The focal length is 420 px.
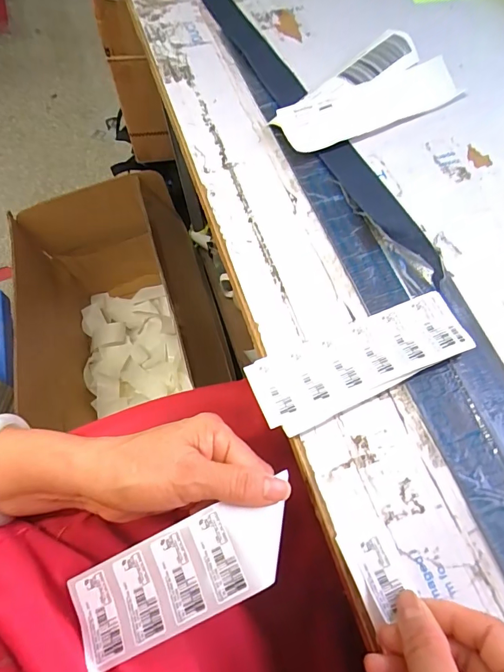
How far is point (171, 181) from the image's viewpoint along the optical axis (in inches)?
39.25

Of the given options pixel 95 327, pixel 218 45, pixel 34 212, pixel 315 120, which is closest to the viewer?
pixel 315 120

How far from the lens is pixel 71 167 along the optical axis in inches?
53.90

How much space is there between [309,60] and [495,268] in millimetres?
376

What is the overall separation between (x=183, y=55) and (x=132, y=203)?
1.529ft

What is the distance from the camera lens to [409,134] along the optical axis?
0.432 meters

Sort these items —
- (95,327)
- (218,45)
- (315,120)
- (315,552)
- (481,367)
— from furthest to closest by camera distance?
(95,327), (218,45), (315,120), (315,552), (481,367)

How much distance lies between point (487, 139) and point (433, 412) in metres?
0.296

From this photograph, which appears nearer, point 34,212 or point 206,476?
point 206,476

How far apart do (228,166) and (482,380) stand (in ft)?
0.994

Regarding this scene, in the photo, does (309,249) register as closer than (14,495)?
No

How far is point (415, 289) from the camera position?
0.348m

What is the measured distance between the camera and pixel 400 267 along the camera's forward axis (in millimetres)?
358

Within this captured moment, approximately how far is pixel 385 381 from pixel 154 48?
492 mm

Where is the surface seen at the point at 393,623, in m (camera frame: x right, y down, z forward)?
(0.080, 0.162, 0.239)

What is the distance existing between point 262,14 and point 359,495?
599 mm

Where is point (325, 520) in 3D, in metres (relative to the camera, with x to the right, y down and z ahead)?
(0.049, 0.123, 0.281)

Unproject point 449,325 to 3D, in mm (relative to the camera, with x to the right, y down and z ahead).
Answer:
(149, -8, 319)

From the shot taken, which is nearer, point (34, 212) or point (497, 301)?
point (497, 301)

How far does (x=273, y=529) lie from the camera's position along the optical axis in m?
0.249

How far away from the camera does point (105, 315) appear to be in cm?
114.1

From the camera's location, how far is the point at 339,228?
383 mm

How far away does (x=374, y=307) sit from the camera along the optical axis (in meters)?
0.344
